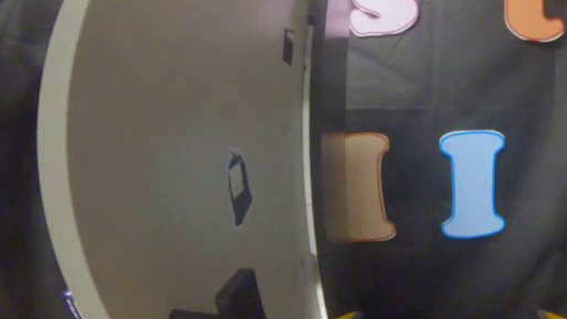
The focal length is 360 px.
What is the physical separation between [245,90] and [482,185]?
0.727 m

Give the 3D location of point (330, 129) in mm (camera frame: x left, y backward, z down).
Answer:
(-61, -474, -45)

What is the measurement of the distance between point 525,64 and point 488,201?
1.366ft

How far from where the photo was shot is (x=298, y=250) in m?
0.390

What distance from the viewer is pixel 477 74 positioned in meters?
0.759

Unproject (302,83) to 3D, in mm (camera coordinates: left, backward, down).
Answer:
(-18, -423, -102)

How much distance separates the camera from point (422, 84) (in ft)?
2.691

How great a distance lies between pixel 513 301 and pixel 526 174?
0.425 meters

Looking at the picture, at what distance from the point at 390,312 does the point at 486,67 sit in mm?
825

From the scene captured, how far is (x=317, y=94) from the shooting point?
1.372 ft

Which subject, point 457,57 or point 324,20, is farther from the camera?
point 457,57

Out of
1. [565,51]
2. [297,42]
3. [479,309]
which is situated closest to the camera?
[297,42]

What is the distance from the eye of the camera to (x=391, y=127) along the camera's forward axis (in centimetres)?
86.1

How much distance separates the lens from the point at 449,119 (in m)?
0.798

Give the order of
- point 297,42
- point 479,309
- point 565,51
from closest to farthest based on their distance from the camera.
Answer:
point 297,42
point 565,51
point 479,309

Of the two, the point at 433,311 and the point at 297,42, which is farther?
the point at 433,311

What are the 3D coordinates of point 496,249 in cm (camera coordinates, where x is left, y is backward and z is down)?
(-52.8, -77.7, 27.1)

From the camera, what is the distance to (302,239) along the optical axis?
415 millimetres

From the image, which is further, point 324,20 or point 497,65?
point 497,65

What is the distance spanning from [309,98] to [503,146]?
59.1 cm

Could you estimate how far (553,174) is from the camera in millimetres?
682

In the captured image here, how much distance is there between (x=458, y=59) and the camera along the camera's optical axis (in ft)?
2.546

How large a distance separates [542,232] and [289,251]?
0.716 m
